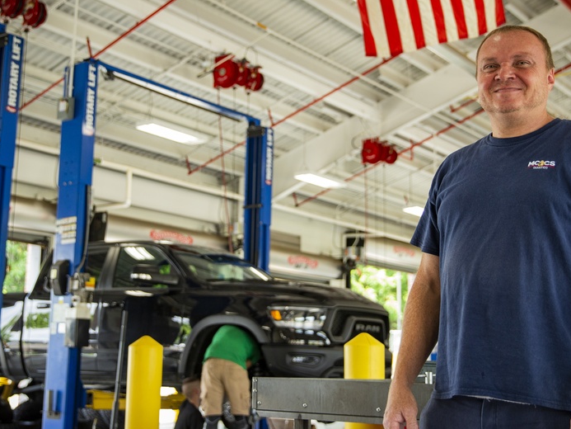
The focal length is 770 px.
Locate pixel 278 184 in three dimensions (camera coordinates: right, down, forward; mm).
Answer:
(-133, -620, 16006)

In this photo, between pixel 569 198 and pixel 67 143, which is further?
pixel 67 143

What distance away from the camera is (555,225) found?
1.72 meters

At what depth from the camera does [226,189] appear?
17.0m

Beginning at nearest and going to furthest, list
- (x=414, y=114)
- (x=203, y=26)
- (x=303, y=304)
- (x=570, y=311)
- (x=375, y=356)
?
(x=570, y=311) < (x=375, y=356) < (x=303, y=304) < (x=203, y=26) < (x=414, y=114)

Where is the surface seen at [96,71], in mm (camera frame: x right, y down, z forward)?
(-1722, -1308, 7206)

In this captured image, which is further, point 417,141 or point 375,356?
point 417,141

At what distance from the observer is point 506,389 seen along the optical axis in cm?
169

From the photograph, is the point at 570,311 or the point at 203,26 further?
the point at 203,26

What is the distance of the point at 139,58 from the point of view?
38.5 feet

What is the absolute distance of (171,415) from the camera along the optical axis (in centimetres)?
1457

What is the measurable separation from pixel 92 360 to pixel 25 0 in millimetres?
3827

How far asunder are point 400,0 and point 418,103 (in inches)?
260

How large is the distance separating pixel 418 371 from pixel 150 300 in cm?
484

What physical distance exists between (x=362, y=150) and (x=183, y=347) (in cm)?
792

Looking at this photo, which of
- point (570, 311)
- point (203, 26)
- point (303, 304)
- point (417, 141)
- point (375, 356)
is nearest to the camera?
point (570, 311)

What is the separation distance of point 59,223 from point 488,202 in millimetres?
5686

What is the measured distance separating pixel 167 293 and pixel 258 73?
16.0 ft

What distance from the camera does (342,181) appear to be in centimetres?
1529

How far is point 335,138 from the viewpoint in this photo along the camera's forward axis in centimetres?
1494

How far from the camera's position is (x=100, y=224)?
8.33 meters

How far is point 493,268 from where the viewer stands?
5.79 ft

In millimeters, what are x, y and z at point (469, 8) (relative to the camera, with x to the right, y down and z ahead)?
(1632, -1828, 6795)
